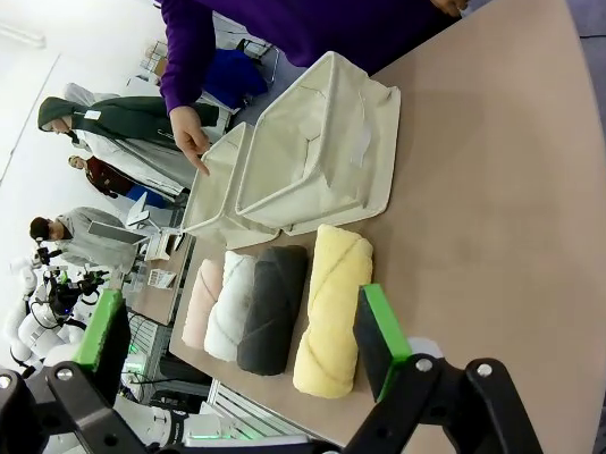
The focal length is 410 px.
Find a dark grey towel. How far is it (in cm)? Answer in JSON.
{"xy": [279, 275], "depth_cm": 65.3}
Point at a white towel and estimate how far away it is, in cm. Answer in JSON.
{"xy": [229, 312], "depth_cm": 75.9}
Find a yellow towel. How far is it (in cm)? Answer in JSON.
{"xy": [325, 363], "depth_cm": 46.6}
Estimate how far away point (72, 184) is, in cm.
545.3
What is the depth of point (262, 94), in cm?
375.4
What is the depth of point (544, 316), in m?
0.294
